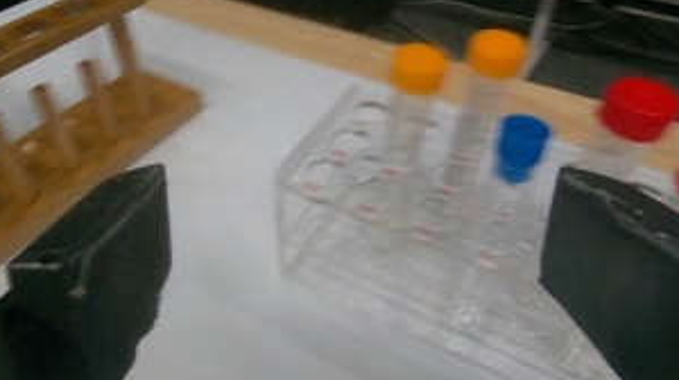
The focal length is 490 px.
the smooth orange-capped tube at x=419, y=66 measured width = 1.9cm
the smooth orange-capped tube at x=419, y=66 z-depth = 17.8cm
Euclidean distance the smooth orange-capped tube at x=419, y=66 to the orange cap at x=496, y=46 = 3.5cm
